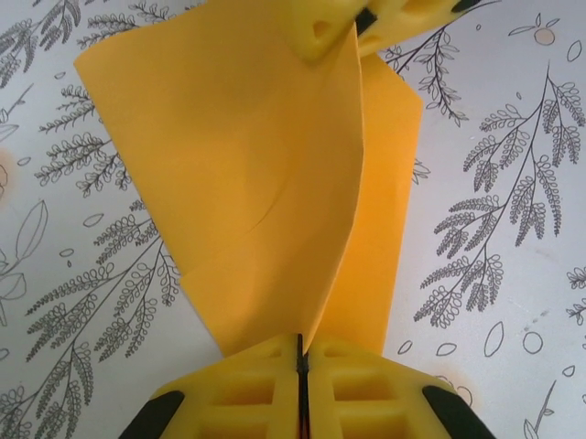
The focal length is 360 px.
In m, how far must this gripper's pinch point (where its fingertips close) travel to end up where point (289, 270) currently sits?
0.03

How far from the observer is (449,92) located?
5.24 inches

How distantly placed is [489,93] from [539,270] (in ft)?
0.22

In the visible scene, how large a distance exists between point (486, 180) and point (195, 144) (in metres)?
0.10

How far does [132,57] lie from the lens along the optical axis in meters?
0.14

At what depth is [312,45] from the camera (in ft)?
0.30

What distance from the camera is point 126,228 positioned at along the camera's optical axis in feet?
0.39

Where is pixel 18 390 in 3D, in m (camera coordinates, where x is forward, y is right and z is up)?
(0.104, -0.082, -0.050)

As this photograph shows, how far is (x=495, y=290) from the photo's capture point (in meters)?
0.11

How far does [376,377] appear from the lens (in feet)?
0.23

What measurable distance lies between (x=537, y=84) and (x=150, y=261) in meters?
0.15

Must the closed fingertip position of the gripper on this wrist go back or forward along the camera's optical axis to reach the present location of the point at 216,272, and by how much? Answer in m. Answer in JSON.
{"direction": "forward", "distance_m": 0.019}

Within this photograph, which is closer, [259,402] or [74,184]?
[259,402]

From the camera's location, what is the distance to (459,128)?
128 millimetres

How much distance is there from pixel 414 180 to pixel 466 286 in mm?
38

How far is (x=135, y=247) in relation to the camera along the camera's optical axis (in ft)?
0.38

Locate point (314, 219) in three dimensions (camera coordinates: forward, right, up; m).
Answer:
(0.116, 0.006, 0.000)

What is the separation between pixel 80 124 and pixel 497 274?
0.15 meters

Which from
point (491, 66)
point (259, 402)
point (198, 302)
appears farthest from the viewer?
point (491, 66)

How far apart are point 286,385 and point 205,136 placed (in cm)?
9.2

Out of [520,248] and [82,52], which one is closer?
[520,248]

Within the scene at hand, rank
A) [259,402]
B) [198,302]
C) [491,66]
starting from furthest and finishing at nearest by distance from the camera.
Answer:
[491,66], [198,302], [259,402]

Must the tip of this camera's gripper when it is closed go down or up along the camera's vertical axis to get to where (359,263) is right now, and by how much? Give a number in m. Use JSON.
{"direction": "up", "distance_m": 0.020}

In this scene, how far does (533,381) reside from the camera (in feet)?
0.34

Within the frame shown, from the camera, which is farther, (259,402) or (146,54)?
(146,54)

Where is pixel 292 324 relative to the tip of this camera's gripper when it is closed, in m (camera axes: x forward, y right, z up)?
(0.014, -0.003, 0.003)

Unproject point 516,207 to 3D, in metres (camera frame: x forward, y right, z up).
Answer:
(0.119, 0.074, 0.004)
